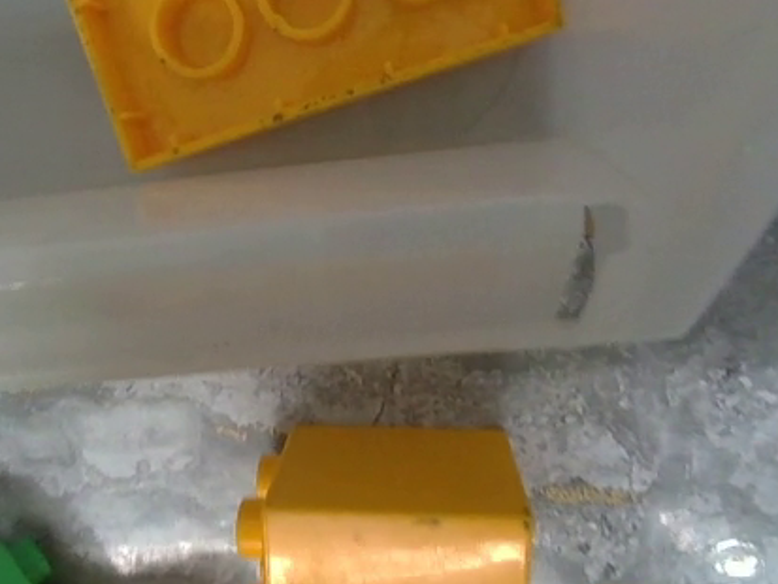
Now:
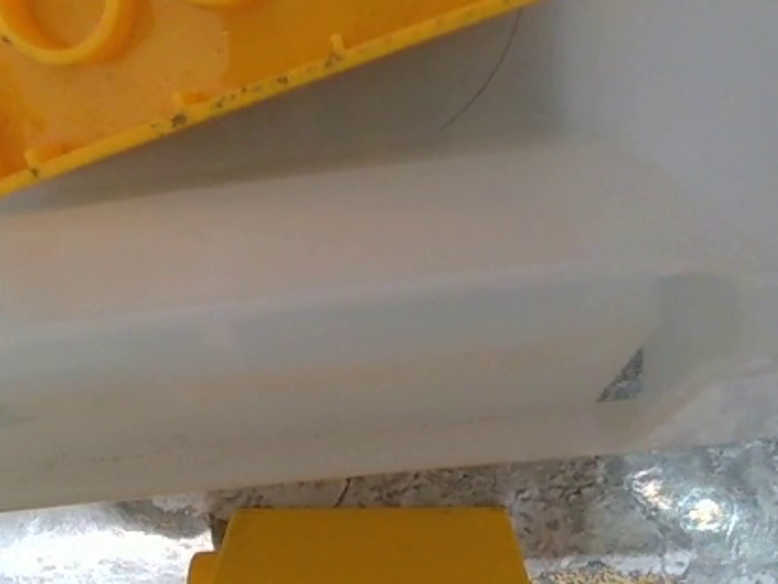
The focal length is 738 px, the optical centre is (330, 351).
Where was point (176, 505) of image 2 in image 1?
[247, 421]
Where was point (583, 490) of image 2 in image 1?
[566, 418]
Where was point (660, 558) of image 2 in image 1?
[628, 477]
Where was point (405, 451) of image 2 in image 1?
[426, 339]
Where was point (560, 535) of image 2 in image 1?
[548, 455]
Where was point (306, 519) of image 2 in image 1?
[349, 431]
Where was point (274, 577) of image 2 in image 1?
[325, 463]
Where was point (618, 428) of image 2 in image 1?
[571, 327]
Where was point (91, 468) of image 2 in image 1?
[215, 343]
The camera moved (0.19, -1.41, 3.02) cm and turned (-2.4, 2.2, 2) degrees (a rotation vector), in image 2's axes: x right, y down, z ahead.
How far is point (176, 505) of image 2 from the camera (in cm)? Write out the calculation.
Same point in image 1: (247, 421)
Lens distortion: small
Without the rotation = (247, 421) rotated by (2.4, -2.2, -2) degrees = (220, 394)
Disparity in y = 394 - 505 = -111 px
Pixels from centre = 394 - 351 = 43 px
Depth = (focal length × move down - pixels from centre × move ahead) / disparity = (738 × (-1.41) - 43 × 3.02) / (-111) = (-1040.58 - 129.86) / (-111) = -1170.44 / (-111) = 10.5 cm
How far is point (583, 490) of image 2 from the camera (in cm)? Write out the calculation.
Same point in image 1: (566, 418)
Lens distortion: small
Without the rotation = (566, 418) rotated by (2.4, -2.2, -2) degrees = (536, 379)
Disparity in y = 379 - 490 = -111 px
Pixels from centre = 379 - 351 = 28 px
Depth = (focal length × move down - pixels from centre × move ahead) / disparity = (738 × (-1.41) - 28 × 3.02) / (-111) = (-1040.58 - 84.56) / (-111) = -1125.14 / (-111) = 10.1 cm
